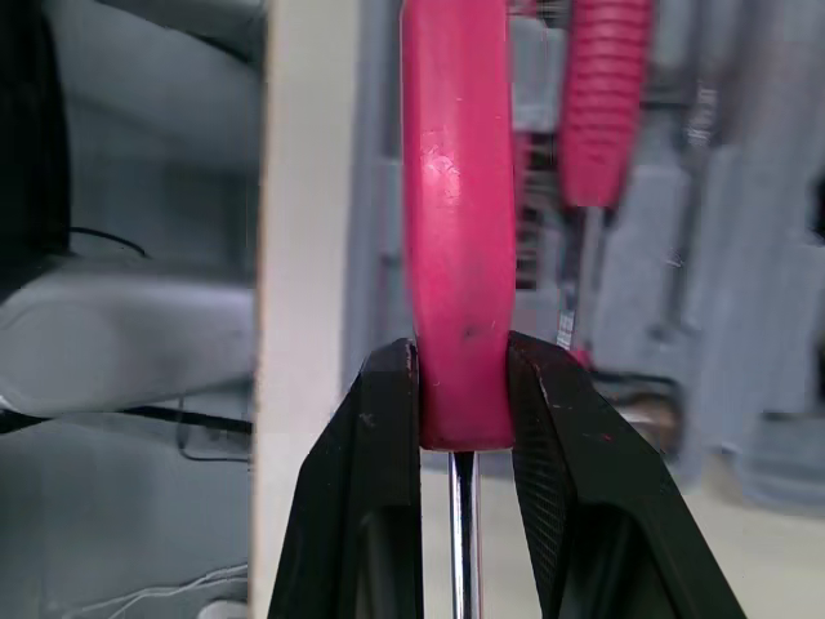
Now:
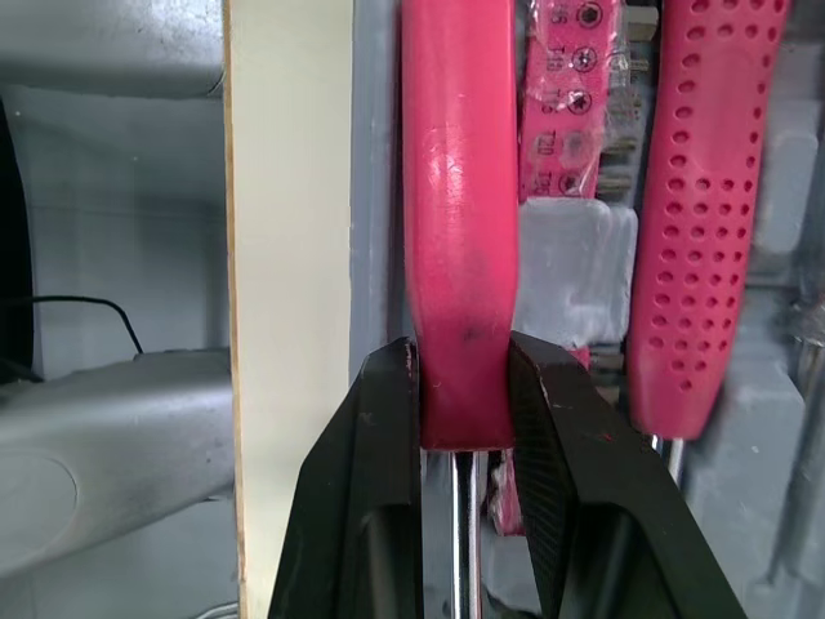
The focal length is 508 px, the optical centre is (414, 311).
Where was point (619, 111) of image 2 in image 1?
out of view
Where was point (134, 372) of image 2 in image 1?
[168, 266]
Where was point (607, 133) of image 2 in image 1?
out of view
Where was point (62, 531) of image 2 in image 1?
[104, 384]
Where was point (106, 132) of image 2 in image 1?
[140, 104]
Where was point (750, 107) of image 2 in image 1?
out of view
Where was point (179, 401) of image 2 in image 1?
[205, 292]
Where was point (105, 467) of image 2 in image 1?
[141, 335]
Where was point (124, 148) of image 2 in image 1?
[156, 120]
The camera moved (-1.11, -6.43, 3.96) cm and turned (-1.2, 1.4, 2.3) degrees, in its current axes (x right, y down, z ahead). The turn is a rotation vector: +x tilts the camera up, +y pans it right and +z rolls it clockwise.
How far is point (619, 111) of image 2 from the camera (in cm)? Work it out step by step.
Match in image 1: out of view, so can't triangulate
Depth ~ 10.2 cm
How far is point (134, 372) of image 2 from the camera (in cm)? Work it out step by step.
Match in image 1: (168, 266)
Lens distortion: small
With the camera's turn undone = (168, 266) rotated by (1.2, -1.4, -2.3) degrees = (150, 265)
Disparity in y = 265 - 372 = -107 px
Pixels from centre = 265 - 311 = -46 px
Depth = (focal length * move down - pixels from centre * move ahead) / disparity = (508 * (-6.43) - (-46) * 3.96) / (-107) = (-3266.44 - (-182.16)) / (-107) = -3084.28 / (-107) = 28.8 cm
